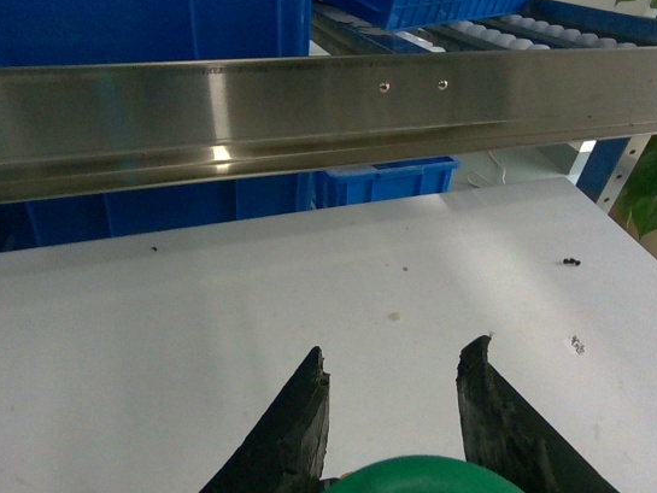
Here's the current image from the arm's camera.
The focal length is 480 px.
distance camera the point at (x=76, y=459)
31.8 centimetres
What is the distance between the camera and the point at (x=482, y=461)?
8.1 centimetres
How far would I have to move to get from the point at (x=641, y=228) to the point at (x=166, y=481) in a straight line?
142.9 centimetres
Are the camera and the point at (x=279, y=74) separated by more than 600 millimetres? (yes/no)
no
